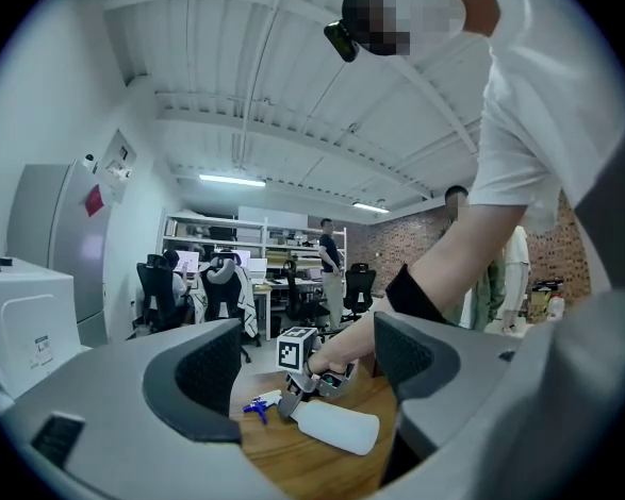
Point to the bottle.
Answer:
[333, 430]

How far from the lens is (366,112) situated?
4.822 ft

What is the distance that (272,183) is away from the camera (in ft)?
10.21

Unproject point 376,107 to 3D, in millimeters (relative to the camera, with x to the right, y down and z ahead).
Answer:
(750, -1627, 1389)

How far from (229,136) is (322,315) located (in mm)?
2823

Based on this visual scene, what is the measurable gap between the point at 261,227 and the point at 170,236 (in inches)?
65.82

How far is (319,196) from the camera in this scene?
3.60m

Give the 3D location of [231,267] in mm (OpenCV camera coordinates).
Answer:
(-752, 170, 1397)

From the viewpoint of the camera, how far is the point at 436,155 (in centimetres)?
202.9

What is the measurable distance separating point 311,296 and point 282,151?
2.44 m

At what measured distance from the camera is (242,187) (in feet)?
10.37

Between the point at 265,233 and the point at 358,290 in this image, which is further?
the point at 265,233

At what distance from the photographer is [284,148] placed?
217.1 centimetres

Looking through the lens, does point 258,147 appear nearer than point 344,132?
No

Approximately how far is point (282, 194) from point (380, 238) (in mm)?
3033

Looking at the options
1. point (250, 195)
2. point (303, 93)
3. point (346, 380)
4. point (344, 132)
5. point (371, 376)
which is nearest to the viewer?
point (346, 380)

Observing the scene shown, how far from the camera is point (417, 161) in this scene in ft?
7.41

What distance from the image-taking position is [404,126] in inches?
62.73
